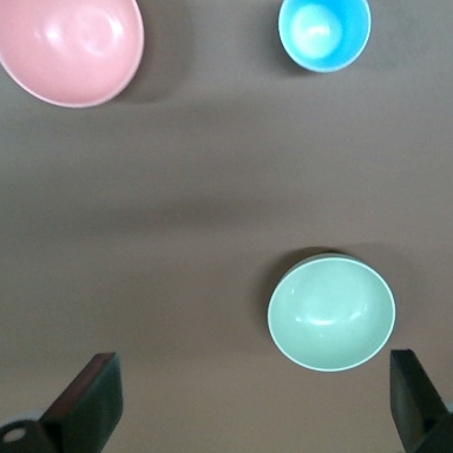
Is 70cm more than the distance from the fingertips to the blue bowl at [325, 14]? Yes
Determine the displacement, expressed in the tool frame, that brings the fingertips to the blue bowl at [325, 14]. Right: 5.1cm, up: 19.8cm, forward: 30.6cm
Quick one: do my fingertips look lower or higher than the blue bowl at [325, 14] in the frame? Lower
